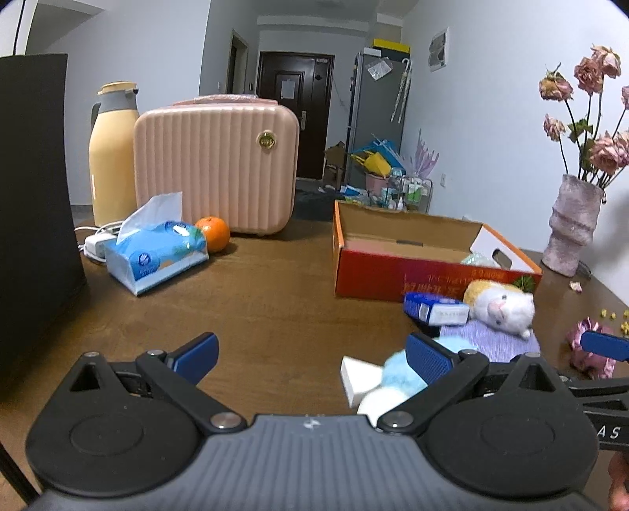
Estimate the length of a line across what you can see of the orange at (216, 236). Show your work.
Actual size ≈ 5.9 cm
Edges: (206, 217), (223, 249)
Size in pixels = √((223 − 206)² + (249 − 217)²) = 36 px
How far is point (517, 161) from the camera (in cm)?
100.4
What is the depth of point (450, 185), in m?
1.69
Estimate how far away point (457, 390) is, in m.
0.07
